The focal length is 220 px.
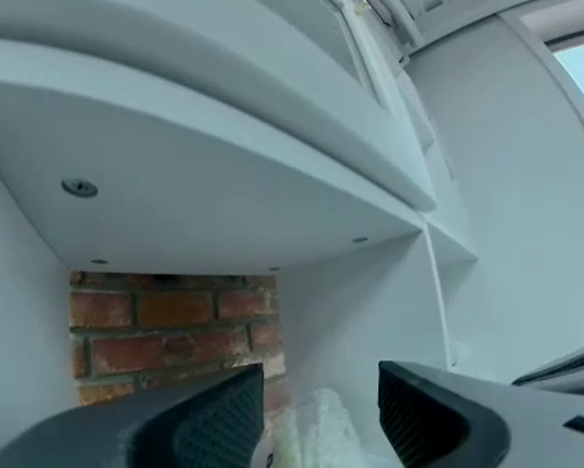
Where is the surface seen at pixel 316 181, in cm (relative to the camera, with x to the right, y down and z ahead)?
(1.0, -2.3, 9.5)

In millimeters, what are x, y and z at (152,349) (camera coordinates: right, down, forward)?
(-200, 155, 272)

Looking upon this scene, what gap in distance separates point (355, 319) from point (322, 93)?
0.678 feet

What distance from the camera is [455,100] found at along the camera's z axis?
973mm

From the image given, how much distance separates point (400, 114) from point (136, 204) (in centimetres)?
21.9

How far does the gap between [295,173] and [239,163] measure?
22 millimetres

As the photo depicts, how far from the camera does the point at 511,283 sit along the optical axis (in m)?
0.551

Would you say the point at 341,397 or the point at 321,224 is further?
the point at 341,397

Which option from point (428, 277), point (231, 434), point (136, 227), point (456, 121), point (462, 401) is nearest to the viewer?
point (462, 401)

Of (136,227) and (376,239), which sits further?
(376,239)

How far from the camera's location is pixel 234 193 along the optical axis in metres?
0.099

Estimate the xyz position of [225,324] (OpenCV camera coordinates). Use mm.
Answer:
(-114, 147, 355)

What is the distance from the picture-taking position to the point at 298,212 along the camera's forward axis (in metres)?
0.126

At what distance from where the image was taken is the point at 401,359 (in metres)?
0.172

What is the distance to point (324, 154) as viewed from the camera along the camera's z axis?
0.101m

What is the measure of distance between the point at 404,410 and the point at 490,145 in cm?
127.4

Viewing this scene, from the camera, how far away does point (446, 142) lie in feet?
3.189

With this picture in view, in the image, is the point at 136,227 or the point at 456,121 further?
the point at 456,121

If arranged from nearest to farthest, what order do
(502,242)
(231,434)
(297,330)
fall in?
(231,434), (297,330), (502,242)

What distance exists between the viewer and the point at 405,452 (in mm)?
52

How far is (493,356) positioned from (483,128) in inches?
41.71

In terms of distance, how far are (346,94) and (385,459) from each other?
0.307m

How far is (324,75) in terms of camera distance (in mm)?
98
